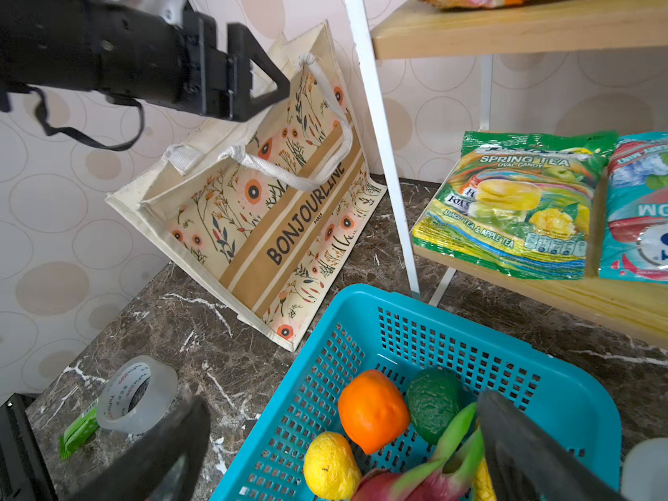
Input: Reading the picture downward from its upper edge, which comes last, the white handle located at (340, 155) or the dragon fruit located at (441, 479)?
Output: The dragon fruit.
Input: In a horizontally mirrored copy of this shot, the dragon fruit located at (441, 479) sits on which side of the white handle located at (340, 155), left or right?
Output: Left.
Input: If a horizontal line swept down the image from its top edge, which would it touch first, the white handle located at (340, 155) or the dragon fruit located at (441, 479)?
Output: The white handle.
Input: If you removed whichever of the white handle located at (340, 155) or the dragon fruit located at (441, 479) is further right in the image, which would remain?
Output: The white handle.
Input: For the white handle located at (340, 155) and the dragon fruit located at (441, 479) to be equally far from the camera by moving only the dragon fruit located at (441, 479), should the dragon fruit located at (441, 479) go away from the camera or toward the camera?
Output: Away from the camera.
